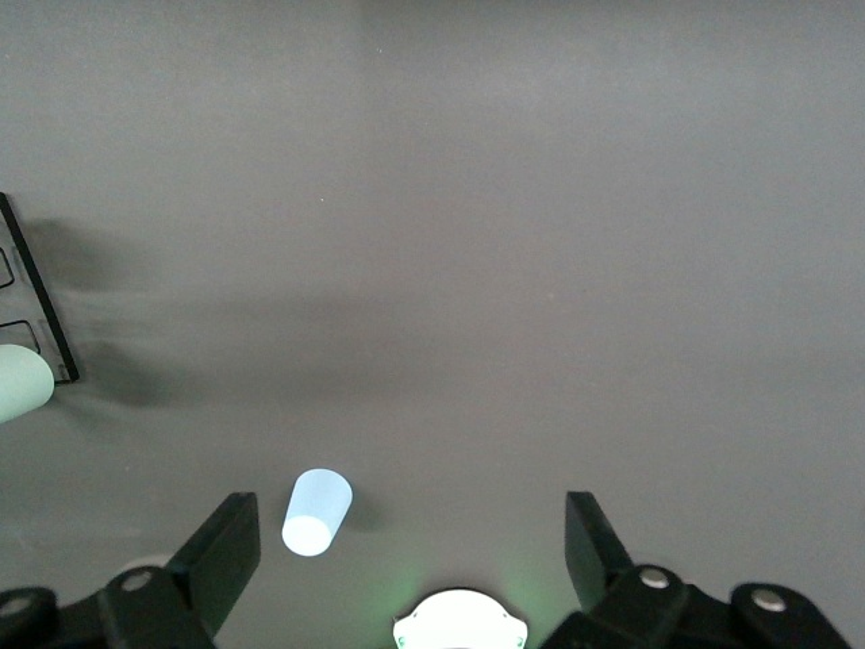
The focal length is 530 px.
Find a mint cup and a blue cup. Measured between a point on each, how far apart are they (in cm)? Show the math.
Mint cup: at (20, 384), depth ≈ 51.8 cm
Blue cup: at (319, 511), depth ≈ 60.8 cm
Difference in the image plane ≈ 32.1 cm
Depth difference = 60.8 − 51.8 = 9.0 cm
Total distance = √(difference in the image plane² + depth difference²) = √(32.1² + 9.0²) = 33.3 cm
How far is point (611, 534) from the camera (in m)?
0.125
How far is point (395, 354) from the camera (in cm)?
61.6
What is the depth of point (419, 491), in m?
0.681
